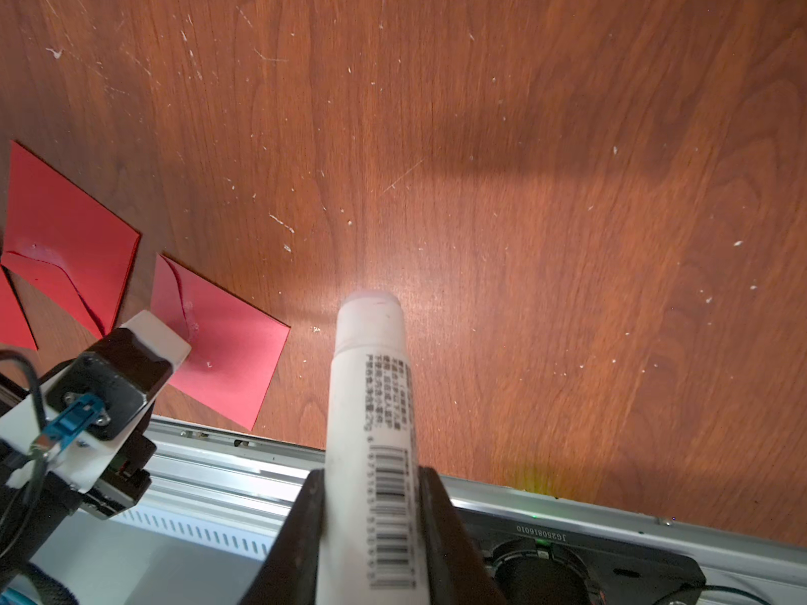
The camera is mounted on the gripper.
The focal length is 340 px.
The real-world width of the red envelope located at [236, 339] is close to 10.2 centimeters.
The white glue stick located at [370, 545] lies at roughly 6.7 centimeters from the camera.
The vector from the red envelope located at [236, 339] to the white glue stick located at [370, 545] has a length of 21.1 centimeters.
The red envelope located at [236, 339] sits 25.1 centimeters from the camera.
